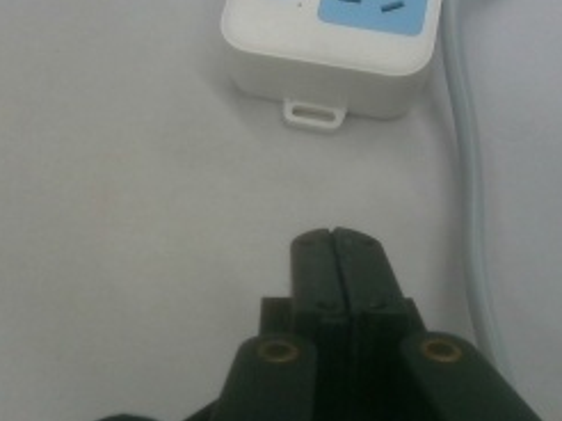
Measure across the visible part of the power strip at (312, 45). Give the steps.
Real size: about 6.6 cm
Opposite edges: (227, 45), (432, 45)
Size in the image = 432 - 227 = 205 px
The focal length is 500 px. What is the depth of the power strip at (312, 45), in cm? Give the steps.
Depth = focal length * real size / size in the image = 500 * 6.6 / 205 = 16.1 cm
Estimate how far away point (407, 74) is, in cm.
15.6
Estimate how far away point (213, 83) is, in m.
0.190
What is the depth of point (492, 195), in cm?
17.3
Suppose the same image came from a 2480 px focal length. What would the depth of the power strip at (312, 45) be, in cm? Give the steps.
Depth = focal length * real size / size in the image = 2480 * 6.6 / 205 = 79.8 cm
